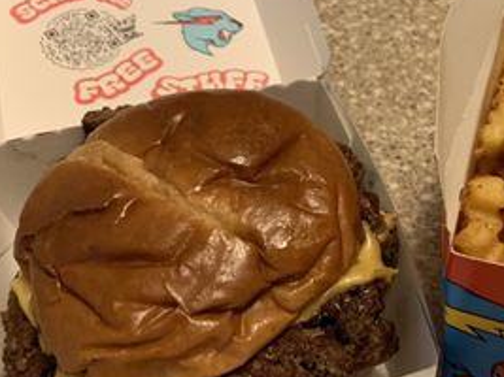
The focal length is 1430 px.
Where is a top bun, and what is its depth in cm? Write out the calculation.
Location: (185, 238)
Edge pixels: (38, 321), (340, 155)
Size in pixels = sqrt((340 - 38)^2 + (321 - 155)^2) = 345 px
Physical size: about 9.9 cm
Distance from the camera = focal length * physical size / size in pixels = 1430 * 9.9 / 345 = 41.0 cm
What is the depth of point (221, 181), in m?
0.419
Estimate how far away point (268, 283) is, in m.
0.409
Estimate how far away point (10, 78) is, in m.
0.526
